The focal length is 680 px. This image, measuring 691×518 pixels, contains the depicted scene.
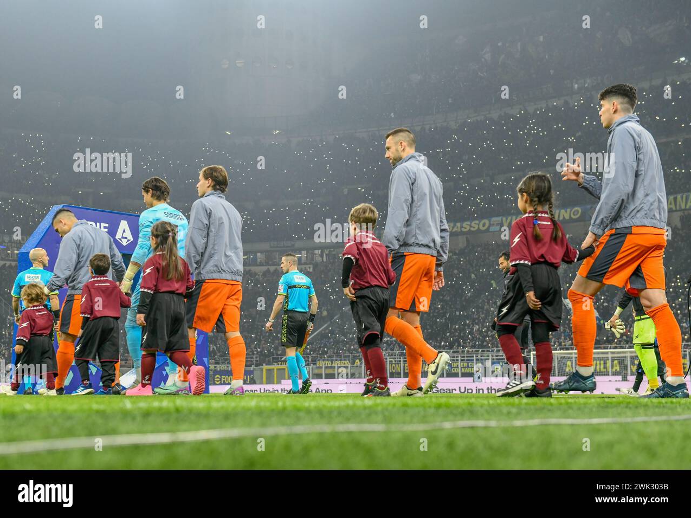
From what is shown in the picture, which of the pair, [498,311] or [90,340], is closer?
[498,311]

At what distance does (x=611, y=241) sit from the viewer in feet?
15.8

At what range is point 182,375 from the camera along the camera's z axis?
620cm

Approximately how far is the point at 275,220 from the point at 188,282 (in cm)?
2860

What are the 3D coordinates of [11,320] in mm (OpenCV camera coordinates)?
(-13636, 2512, 27921)

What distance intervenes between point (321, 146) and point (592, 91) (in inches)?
530

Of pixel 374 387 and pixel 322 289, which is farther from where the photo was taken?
pixel 322 289

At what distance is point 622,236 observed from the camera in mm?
4780

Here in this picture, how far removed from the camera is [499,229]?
27944 millimetres

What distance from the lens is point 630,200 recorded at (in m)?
4.86

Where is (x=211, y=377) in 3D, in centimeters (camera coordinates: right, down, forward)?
(-385, 342, 1967)

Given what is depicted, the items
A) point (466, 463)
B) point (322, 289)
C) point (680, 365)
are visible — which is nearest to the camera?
point (466, 463)

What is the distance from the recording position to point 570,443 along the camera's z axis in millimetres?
1923

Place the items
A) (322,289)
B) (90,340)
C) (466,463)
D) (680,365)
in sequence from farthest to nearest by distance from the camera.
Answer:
(322,289), (90,340), (680,365), (466,463)

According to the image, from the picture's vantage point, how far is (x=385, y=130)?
33570mm

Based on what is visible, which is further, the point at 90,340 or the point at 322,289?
the point at 322,289

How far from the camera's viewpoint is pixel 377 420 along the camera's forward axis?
2.56 metres

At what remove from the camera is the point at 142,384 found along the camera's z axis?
602cm

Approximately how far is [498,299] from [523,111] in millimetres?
8935

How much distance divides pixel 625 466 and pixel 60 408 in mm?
3002

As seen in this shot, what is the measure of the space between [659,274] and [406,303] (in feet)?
6.35

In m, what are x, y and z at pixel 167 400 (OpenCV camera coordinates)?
(-1.15, 0.92, 4.43)

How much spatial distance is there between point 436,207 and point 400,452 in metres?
4.53
